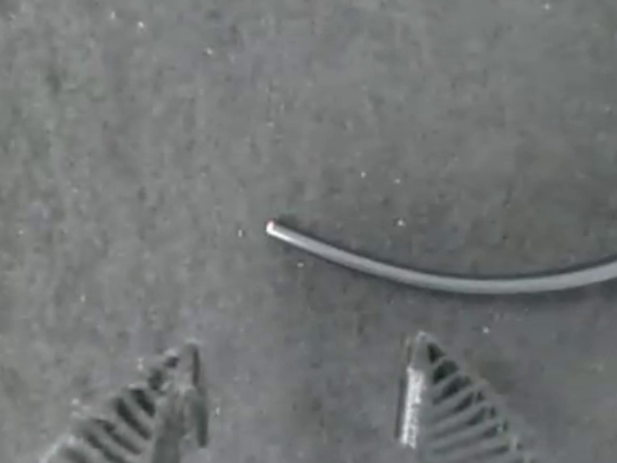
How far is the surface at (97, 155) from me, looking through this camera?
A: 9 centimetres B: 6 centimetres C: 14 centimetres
C
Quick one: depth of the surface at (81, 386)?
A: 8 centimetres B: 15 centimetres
B
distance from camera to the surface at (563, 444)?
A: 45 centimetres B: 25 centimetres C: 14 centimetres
C
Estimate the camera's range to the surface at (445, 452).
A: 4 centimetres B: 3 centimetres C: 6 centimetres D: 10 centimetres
D
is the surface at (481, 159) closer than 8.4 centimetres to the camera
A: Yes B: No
B
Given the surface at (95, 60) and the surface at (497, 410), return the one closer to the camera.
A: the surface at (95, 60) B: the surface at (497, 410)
B
